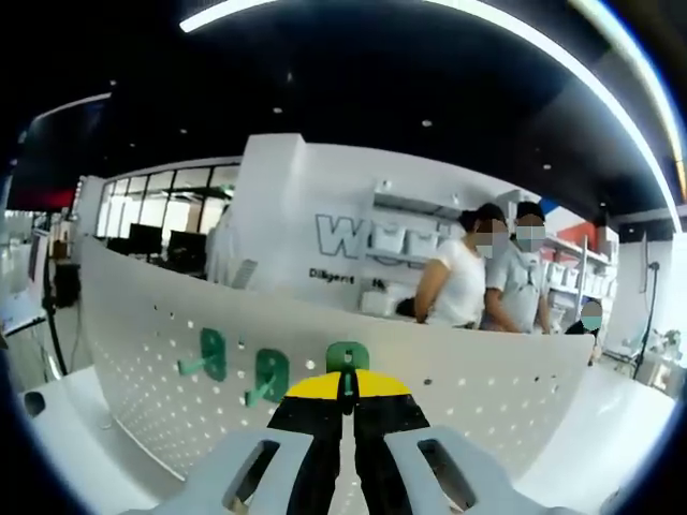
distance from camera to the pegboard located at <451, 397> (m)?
0.128 m

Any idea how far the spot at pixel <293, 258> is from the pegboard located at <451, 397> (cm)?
269.0 cm

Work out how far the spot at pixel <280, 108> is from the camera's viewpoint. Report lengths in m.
1.977 m

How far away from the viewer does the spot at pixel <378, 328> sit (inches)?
5.2 in

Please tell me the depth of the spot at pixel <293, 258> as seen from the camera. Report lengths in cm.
271.1 cm

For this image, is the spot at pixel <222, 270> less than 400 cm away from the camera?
yes

